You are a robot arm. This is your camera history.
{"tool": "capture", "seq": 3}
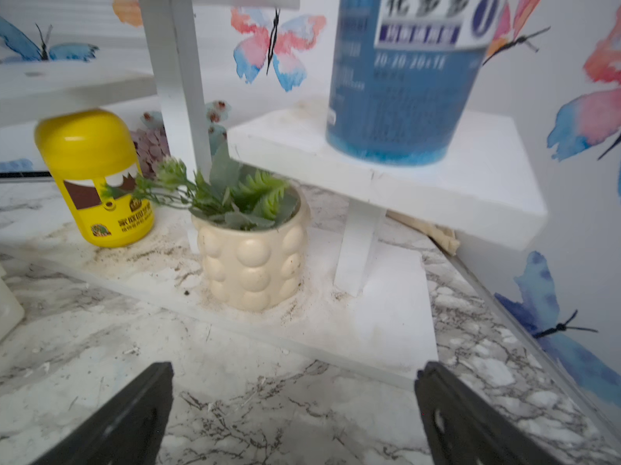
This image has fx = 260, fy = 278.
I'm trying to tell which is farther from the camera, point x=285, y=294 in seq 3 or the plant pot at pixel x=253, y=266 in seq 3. Point x=285, y=294 in seq 3
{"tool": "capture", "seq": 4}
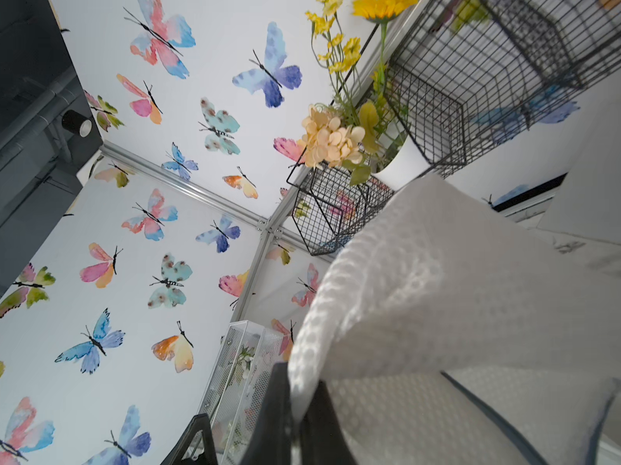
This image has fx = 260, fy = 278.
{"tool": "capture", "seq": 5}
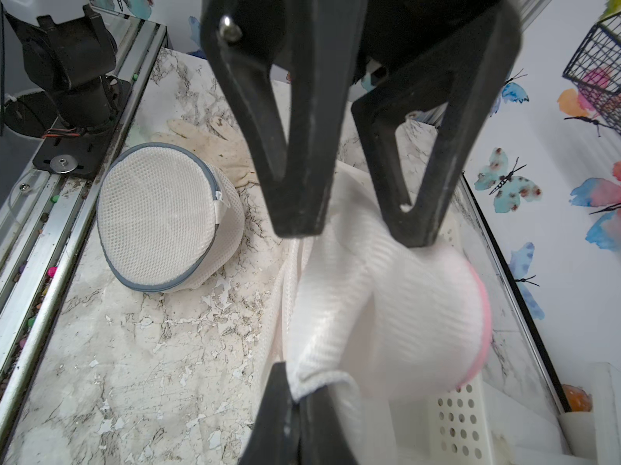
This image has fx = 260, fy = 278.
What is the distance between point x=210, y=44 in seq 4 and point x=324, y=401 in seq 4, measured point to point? About 0.540 m
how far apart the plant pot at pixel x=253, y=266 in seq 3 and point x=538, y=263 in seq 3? About 0.318 m
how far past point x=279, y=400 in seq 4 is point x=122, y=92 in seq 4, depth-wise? About 0.499 m
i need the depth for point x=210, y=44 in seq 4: About 0.442 m
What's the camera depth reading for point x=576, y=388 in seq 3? About 0.235 m
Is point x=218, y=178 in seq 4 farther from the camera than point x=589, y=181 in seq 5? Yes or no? Yes
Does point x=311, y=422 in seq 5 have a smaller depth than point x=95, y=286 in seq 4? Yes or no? Yes
